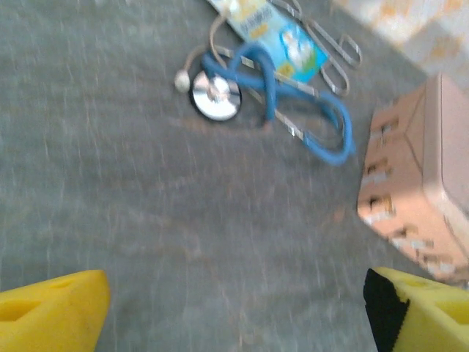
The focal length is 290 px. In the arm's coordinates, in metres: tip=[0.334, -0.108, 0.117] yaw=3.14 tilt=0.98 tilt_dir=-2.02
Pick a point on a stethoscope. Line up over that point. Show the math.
Stethoscope: at (215, 94)
Going straight down, the gripper lands at: (144, 290)
Offset right in the image ≈ 0.038 m
Offset up in the image ≈ 0.150 m
Image right, in the arm's axes = (cos(yaw), sin(yaw)) = (cos(3.14), sin(3.14)) = (-1.000, 0.002)
Image up, in the arm's axes = (-sin(yaw), cos(yaw)) = (-0.002, -1.000)
Move = offset right * image right + offset up * image up = 0.038 * (-1.000, 0.002) + 0.150 * (-0.002, -1.000) = (-0.038, -0.150) m
New position = tip + move = (0.334, -0.108) + (-0.038, -0.150) = (0.296, -0.258) m
Distance to move = sqrt((-0.038)^2 + (-0.150)^2) = 0.155 m
Already lined up (within 0.02 m)? 0.155 >= 0.02, so no
